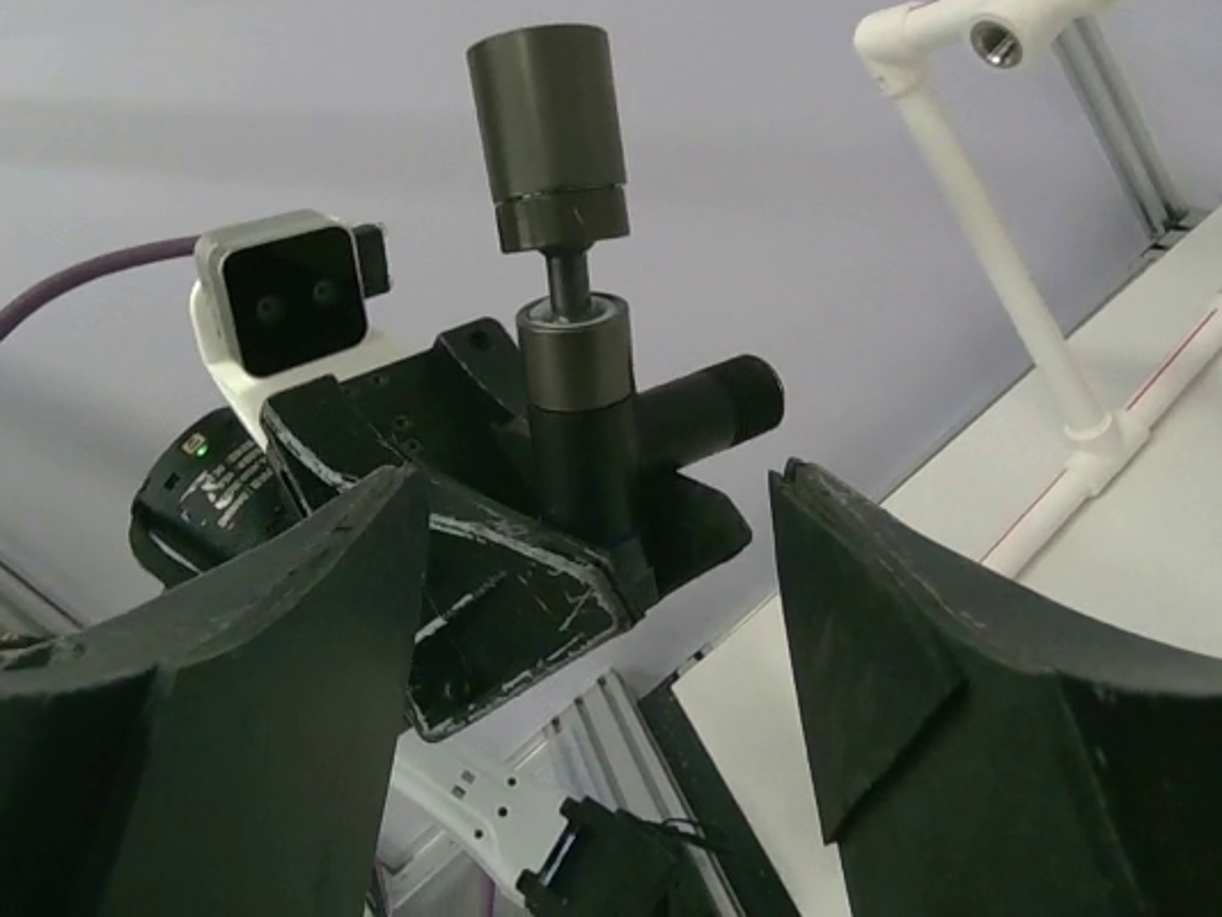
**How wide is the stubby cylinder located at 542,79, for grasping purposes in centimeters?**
2.5

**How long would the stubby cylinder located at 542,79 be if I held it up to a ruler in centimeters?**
4.0

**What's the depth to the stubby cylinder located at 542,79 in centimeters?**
16.2

